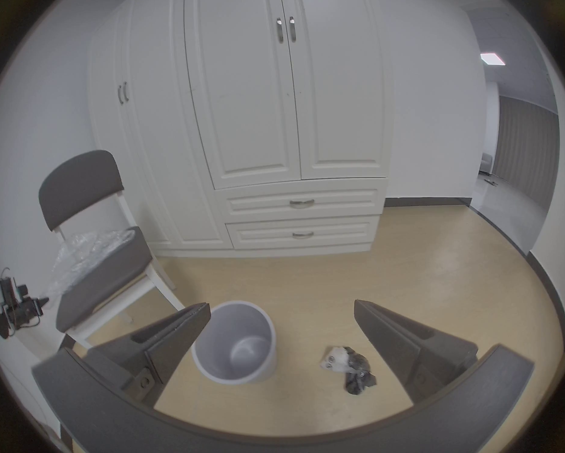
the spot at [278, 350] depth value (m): 0.489
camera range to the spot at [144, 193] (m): 0.701
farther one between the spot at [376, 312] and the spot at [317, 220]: spot at [317, 220]
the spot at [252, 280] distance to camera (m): 0.794
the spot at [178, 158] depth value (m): 0.601
